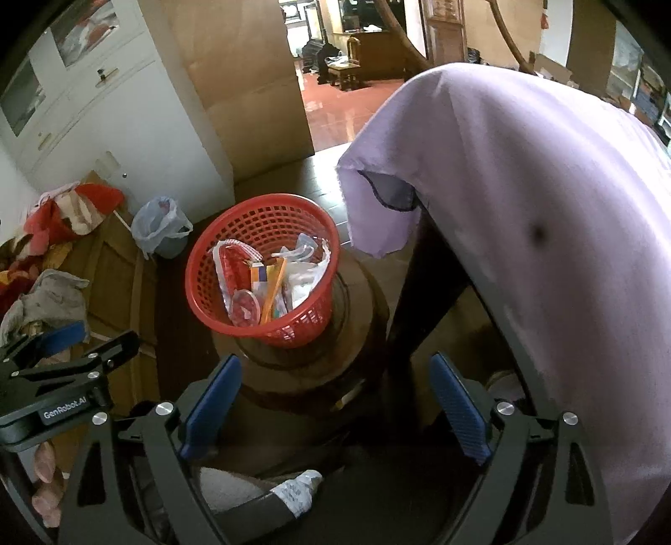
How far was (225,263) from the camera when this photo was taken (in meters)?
0.321

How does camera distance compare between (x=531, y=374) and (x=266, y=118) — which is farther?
(x=266, y=118)

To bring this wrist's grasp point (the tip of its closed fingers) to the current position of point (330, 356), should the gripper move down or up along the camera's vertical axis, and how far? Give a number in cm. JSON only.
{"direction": "down", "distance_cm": 8.3}

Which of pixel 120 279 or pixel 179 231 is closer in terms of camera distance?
pixel 120 279

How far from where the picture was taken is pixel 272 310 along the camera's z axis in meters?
0.321

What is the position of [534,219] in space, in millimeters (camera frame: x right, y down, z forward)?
(93, -31, 92)

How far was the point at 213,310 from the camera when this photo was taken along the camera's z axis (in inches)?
12.64

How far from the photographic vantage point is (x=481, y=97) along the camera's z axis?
3.69 inches

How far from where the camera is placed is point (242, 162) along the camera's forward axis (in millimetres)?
1346

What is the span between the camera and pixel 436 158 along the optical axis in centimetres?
14.6

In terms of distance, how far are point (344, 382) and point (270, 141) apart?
4.600 feet

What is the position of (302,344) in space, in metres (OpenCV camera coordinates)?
(-0.058, 0.100, 0.428)

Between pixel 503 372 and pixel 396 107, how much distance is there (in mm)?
731

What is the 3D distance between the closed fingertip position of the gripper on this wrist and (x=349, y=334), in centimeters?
31.7

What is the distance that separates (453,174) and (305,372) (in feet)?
1.234

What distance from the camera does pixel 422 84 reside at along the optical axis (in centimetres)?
12.8

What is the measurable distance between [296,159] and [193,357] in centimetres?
128.7

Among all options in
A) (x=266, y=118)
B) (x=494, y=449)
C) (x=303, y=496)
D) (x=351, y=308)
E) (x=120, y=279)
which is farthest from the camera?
(x=266, y=118)

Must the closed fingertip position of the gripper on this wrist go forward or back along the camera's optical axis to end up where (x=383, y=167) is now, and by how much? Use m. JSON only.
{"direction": "forward", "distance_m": 0.056}

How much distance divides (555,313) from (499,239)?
50mm

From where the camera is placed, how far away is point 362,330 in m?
0.444

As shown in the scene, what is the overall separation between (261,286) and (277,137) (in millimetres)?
1314

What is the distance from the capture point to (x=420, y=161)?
16.1 cm

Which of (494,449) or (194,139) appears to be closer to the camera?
(494,449)

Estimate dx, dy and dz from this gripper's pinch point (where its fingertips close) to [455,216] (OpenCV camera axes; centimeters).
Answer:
(7.4, -8.1, 1.8)

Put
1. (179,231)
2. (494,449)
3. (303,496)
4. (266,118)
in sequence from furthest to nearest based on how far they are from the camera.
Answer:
(266,118) → (179,231) → (303,496) → (494,449)

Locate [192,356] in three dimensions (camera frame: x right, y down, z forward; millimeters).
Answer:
(-535, 260, 828)
